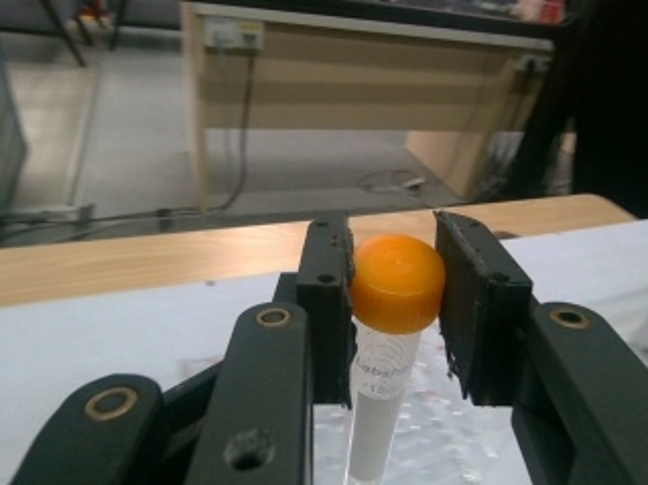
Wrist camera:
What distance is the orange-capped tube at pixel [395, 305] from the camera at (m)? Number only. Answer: 0.095
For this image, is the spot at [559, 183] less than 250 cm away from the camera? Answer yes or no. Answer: yes
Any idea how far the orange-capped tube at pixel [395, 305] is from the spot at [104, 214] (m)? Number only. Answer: 1.686
